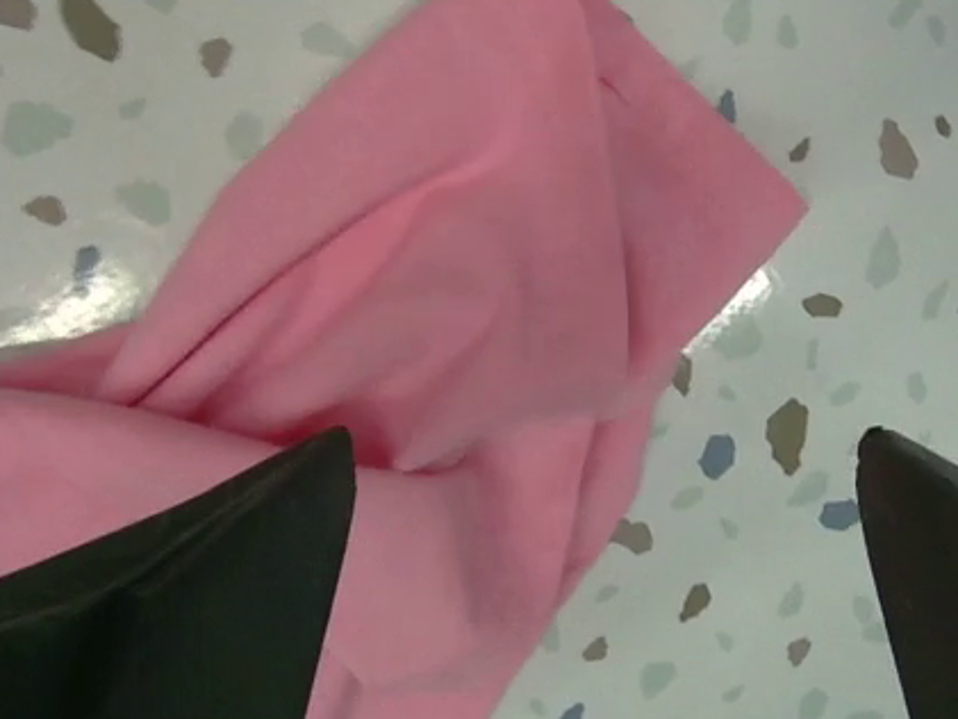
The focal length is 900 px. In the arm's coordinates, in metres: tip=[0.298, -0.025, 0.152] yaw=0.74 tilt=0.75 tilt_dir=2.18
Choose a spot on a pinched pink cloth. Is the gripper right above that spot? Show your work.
Pinched pink cloth: at (465, 269)
Going straight down, the gripper lands at: (559, 353)
Error right in the picture ≈ -0.027 m
Error up in the picture ≈ 0.026 m
Picture right, in the arm's axes = (cos(yaw), sin(yaw)) = (cos(0.74), sin(0.74)) = (0.738, 0.674)
Picture up, in the arm's axes = (-sin(yaw), cos(yaw)) = (-0.674, 0.738)
Move = error right * picture right + error up * picture up = -0.027 * (0.738, 0.674) + 0.026 * (-0.674, 0.738) = (-0.037, 0.001) m
New position = tip + move = (0.298, -0.025) + (-0.037, 0.001) = (0.261, -0.024) m
Length of the move = sqrt((-0.037)^2 + 0.001^2) = 0.037 m
Lined up (within 0.02 m)? 0.037 >= 0.02, so no
